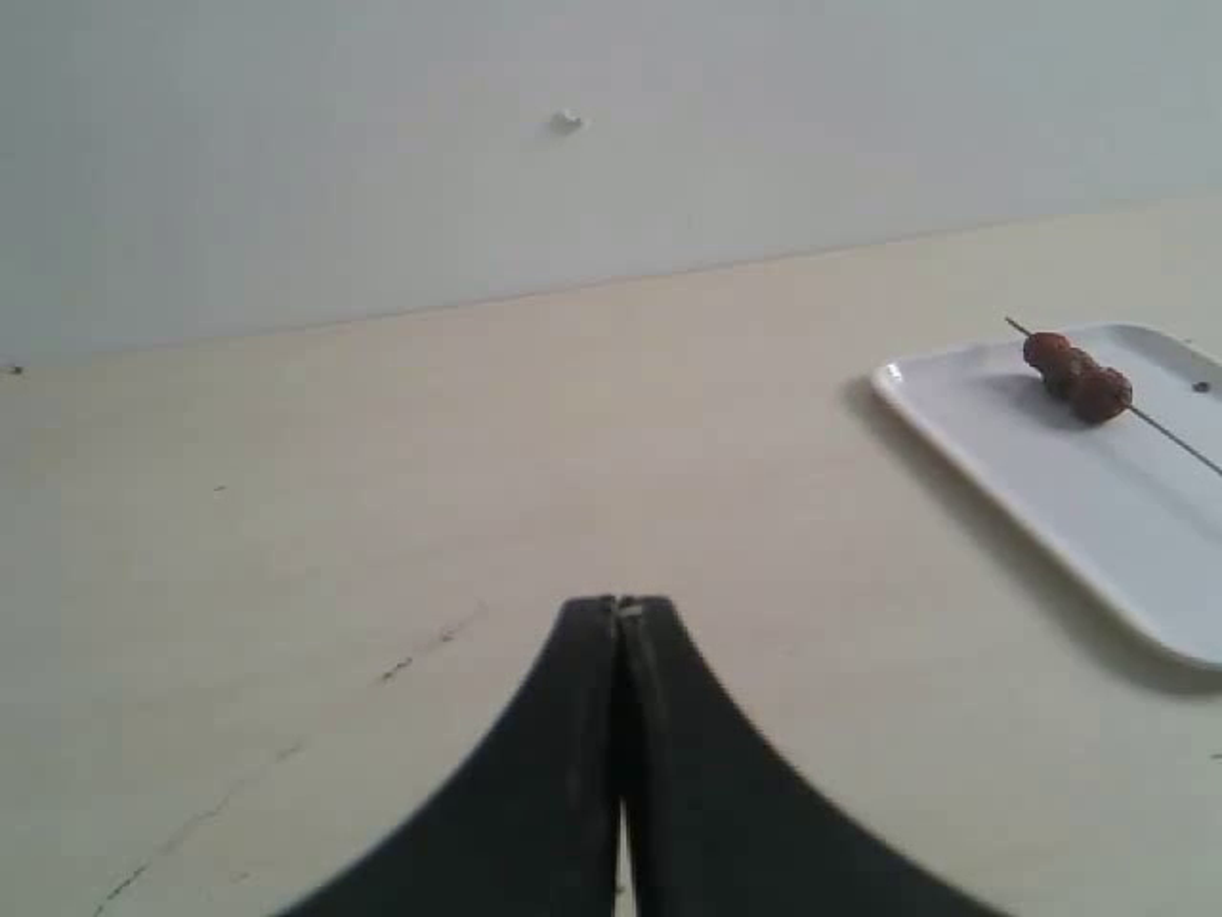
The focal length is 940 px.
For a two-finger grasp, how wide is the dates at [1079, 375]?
0.029 metres
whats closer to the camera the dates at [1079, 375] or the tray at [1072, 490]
the tray
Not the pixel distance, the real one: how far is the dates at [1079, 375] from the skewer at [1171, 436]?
0.060 metres
